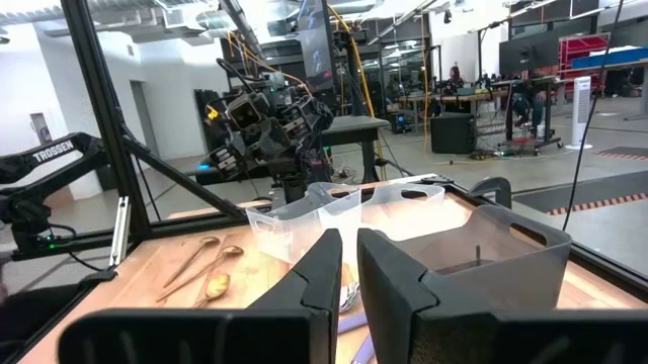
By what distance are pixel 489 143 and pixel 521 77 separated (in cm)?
91.4

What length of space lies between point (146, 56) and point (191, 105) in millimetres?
962

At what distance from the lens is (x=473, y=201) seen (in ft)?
2.22

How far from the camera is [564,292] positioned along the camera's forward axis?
38.5 cm

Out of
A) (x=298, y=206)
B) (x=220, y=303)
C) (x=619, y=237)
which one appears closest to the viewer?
(x=220, y=303)

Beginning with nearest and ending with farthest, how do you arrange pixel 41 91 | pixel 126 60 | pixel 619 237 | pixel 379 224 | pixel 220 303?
pixel 220 303
pixel 379 224
pixel 619 237
pixel 41 91
pixel 126 60

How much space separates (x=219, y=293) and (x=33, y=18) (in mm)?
5365

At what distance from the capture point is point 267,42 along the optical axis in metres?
4.66

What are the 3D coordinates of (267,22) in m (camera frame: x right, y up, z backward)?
(-0.753, 2.273, -4.598)

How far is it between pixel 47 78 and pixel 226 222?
4.99 meters

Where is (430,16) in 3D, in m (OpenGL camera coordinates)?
(1.702, 2.607, -5.069)

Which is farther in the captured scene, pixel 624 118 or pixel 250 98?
pixel 624 118

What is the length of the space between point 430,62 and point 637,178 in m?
3.10

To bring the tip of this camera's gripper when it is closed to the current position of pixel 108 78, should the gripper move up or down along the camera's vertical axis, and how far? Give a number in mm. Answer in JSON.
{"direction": "up", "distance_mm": 238}

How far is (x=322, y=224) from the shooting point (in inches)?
21.65

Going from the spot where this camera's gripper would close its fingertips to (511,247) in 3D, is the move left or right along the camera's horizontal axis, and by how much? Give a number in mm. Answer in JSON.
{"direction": "right", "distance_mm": 238}

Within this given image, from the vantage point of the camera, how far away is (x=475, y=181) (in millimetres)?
3343

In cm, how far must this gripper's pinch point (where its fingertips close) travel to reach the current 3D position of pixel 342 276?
39.7

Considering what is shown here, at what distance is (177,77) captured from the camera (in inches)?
200.08

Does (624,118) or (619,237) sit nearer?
(619,237)

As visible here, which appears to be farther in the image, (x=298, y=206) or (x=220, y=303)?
(x=298, y=206)

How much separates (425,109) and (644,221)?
3.00 metres

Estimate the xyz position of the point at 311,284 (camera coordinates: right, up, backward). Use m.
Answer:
(-0.002, -0.020, -0.066)

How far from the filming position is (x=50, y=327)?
0.45 meters

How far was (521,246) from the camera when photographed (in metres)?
0.41

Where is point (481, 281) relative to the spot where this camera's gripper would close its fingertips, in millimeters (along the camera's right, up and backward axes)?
(142, -75, -202)

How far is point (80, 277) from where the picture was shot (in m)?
0.67
